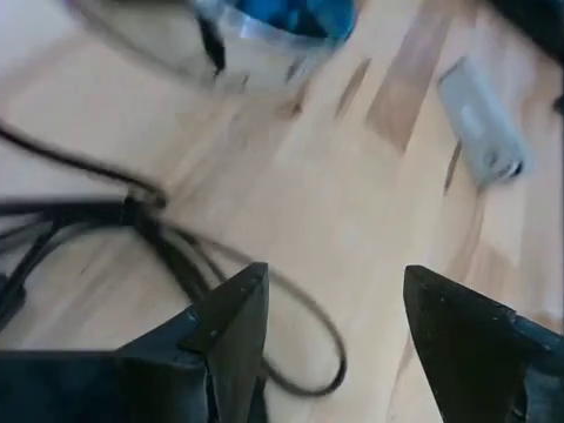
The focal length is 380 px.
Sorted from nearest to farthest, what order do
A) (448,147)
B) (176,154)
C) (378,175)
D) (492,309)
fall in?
(492,309) < (176,154) < (378,175) < (448,147)

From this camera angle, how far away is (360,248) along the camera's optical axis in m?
0.253

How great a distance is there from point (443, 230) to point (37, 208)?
0.266 m

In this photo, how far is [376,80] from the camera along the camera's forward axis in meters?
0.338

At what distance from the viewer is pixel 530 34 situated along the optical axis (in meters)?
0.517

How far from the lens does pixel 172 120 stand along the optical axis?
23.6 cm

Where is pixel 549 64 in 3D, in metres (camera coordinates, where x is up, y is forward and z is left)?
(0.206, 0.518, -0.373)

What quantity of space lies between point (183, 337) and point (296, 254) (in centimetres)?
16.9

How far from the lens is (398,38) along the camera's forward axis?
38.5 cm

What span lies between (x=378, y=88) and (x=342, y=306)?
0.202 m

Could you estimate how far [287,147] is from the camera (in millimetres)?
264

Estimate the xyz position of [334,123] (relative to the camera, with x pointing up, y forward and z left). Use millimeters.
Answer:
(67, 292, -40)

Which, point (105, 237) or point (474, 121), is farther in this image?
point (474, 121)

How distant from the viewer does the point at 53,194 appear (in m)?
0.190

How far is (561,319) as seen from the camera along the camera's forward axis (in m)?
0.304

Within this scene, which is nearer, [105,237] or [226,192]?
[105,237]

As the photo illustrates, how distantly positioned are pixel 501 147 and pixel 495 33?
0.856 feet

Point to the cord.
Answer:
[147,217]
